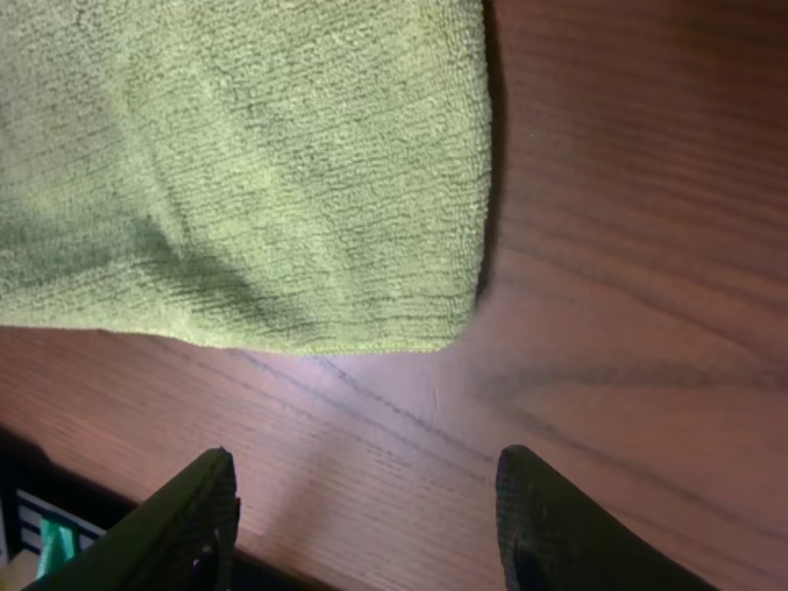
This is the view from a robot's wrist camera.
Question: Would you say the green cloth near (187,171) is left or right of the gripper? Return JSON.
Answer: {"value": "left"}

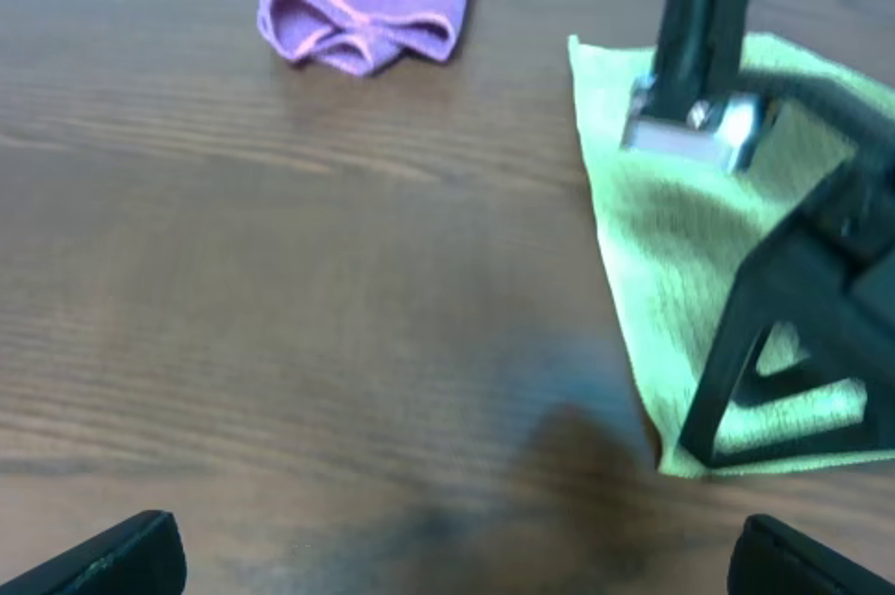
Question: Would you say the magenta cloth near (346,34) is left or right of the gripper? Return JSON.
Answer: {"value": "left"}

